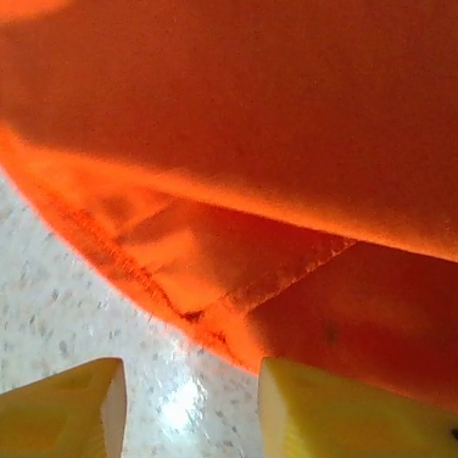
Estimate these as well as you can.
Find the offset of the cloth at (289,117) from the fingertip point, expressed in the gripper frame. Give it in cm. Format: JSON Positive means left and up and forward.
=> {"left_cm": -2.5, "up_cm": 3.8, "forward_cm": 5.2}
